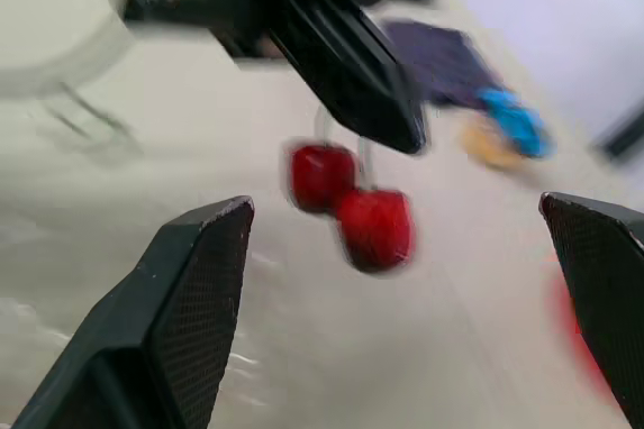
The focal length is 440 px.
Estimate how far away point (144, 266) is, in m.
0.066
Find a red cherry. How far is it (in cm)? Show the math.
Pixel: (320, 166)
Edge pixels: (322, 144), (322, 211)
Size in the image = 211 - 144 = 67 px
Actual size ≈ 2.3 cm
Depth = focal length · actual size / size in the image = 440 · 2.3 / 67 = 15.1 cm
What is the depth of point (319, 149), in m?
0.152
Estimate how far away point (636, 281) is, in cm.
7.0
